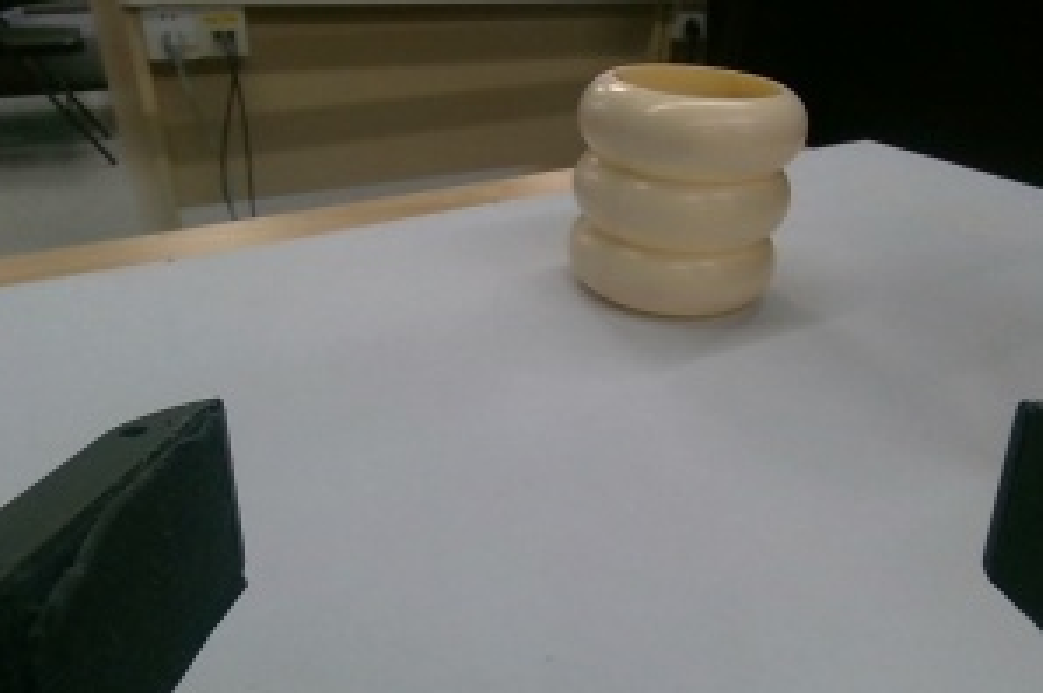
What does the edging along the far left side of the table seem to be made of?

The edging seems to be made of light-coloured wood.

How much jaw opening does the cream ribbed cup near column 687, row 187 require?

around 98 mm

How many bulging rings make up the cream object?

Three rings.

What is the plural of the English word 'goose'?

The plural of 'goose' is 'geese'.

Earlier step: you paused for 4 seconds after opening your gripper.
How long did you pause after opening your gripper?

You paused for 4 seconds.

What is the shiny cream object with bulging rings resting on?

It is resting on the pale tabletop in front of you.

